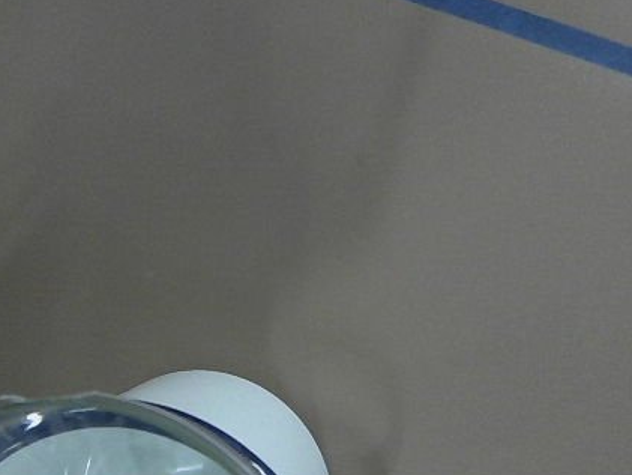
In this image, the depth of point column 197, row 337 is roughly 0.264 metres.
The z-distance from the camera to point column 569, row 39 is 0.260 metres.
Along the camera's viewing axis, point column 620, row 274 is 0.255 metres out.
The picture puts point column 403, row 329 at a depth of 0.259 metres.
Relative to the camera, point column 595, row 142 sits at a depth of 0.258 metres.
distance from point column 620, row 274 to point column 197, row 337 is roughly 0.156 metres
